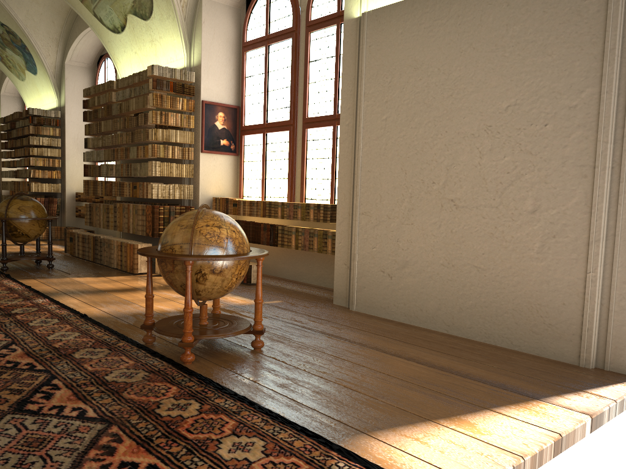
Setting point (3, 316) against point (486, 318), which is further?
point (3, 316)

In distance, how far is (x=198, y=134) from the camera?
1053cm

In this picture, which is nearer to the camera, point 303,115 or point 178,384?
point 178,384

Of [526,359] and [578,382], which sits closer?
[578,382]

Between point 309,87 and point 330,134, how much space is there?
101cm

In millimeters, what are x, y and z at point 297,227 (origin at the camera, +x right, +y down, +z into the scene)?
(-259, -296, 8991)

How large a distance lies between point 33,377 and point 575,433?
13.6ft

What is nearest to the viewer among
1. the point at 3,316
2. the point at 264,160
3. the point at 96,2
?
the point at 3,316

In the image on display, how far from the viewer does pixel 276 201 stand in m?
10.2

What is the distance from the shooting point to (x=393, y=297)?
6.94 meters

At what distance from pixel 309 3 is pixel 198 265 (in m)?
6.19

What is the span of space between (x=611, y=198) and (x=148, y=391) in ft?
14.5

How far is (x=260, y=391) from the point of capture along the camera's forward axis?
428cm

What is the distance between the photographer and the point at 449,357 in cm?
538

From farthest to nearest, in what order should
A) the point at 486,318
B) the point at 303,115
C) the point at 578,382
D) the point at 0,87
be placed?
the point at 0,87 → the point at 303,115 → the point at 486,318 → the point at 578,382

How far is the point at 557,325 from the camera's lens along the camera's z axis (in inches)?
212

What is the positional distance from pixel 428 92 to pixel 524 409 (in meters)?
3.86

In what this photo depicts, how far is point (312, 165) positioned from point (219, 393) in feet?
19.4

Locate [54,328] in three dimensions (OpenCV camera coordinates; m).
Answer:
(-2.79, 0.90, 5.86)

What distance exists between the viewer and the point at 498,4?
573cm

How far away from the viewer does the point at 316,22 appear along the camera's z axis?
9.16m

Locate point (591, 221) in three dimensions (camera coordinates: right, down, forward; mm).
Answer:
(2620, -220, 5100)

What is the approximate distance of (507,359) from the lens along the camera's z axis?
536cm
